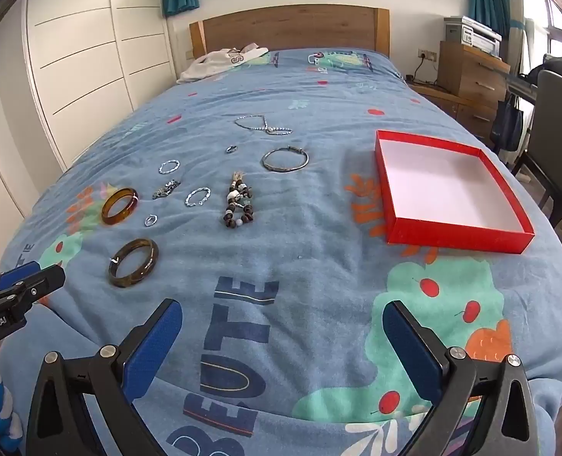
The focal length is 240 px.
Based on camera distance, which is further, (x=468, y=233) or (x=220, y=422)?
(x=468, y=233)

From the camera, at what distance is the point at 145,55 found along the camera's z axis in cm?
122.7

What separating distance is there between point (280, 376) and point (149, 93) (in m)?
2.002

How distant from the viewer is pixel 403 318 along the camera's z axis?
84mm

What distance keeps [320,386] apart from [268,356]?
48mm

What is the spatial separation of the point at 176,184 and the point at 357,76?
0.986m

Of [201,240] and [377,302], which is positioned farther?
[201,240]

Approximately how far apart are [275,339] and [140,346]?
130 mm

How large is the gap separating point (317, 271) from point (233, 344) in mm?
100

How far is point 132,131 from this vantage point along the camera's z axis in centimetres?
59.6

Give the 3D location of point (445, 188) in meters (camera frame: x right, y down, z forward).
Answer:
(0.237, -0.059, 0.279)

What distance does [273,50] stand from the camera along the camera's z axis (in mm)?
1429

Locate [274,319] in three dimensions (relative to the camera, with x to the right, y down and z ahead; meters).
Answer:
(-0.006, 0.077, 0.189)

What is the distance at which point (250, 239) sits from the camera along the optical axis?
246mm

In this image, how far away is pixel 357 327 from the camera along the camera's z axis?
0.559 feet

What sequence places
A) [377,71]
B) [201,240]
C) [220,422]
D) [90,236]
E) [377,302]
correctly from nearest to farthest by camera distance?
[220,422] < [377,302] < [201,240] < [90,236] < [377,71]

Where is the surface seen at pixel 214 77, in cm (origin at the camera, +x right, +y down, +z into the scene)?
(-38.0, -86.6, 112.4)

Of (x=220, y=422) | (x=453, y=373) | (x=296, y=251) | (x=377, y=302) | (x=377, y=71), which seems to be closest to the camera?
(x=453, y=373)

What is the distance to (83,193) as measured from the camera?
0.384 m

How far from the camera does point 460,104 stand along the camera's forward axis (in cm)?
113.7

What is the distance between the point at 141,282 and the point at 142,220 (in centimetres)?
11.3

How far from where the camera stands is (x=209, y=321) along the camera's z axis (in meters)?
0.192

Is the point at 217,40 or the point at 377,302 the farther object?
the point at 217,40
